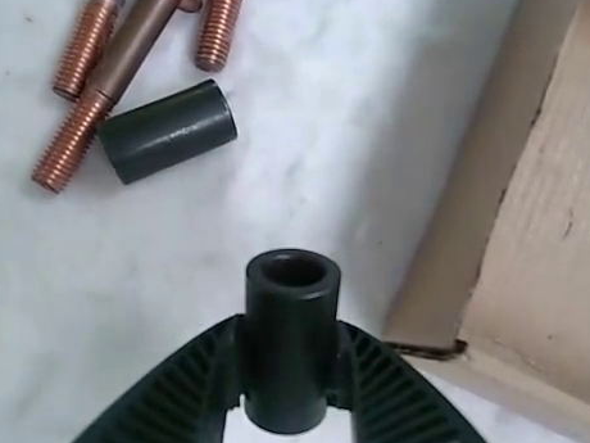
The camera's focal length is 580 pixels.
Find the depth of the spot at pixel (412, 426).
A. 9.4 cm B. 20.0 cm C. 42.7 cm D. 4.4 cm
A

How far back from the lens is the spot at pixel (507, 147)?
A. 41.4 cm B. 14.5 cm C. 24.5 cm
B

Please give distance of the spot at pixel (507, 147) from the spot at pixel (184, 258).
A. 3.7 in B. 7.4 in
A

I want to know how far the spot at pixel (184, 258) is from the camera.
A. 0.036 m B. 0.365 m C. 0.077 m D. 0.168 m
D

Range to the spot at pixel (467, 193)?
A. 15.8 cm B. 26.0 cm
A

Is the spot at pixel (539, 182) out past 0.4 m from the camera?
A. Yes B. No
B

